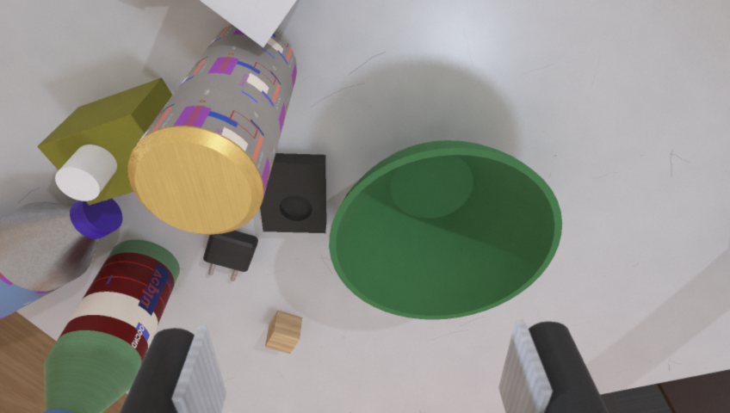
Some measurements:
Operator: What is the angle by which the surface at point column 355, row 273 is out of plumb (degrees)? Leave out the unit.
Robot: 20
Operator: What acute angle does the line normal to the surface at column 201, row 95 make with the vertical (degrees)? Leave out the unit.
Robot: 90
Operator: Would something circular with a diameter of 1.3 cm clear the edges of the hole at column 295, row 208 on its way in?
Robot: Yes
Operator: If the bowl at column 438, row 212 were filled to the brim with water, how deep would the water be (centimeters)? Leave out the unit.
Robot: 6.5
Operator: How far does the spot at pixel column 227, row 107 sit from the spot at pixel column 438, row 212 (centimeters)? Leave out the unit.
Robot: 20.9
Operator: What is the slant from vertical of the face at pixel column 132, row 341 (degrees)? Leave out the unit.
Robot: 0
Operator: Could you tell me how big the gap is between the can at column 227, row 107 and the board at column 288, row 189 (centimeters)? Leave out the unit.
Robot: 3.9
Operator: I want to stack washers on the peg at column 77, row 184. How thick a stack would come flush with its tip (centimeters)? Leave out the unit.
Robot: 2.4
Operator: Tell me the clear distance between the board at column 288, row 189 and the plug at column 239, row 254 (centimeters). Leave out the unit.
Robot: 1.7
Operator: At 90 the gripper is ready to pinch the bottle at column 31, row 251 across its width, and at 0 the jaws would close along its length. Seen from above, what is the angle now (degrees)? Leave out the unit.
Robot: 31
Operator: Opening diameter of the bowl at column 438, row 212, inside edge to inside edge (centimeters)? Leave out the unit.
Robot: 13.6
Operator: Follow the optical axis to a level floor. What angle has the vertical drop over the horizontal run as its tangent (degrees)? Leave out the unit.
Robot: 52
